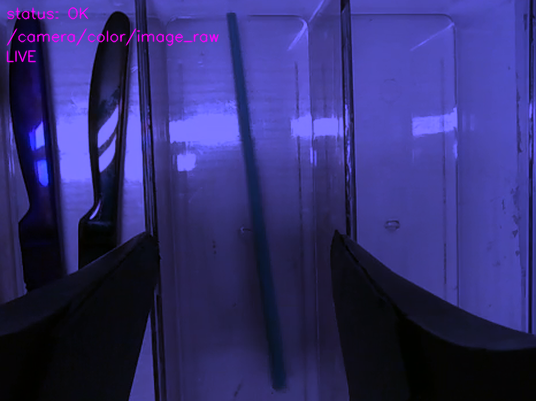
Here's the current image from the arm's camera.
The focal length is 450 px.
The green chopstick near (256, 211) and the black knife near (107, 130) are 8.6 cm apart.
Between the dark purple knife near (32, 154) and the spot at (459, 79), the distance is 22.3 cm.
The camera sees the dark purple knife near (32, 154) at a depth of 21.6 cm.
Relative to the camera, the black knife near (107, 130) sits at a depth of 22.2 cm.
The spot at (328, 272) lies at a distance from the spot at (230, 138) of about 8.6 cm.
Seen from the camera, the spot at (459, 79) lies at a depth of 24.2 cm.
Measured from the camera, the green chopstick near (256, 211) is 23.7 cm away.
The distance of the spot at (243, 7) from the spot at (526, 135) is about 18.1 cm.
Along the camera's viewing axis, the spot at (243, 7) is 21.6 cm out.
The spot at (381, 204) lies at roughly 24.3 cm from the camera.
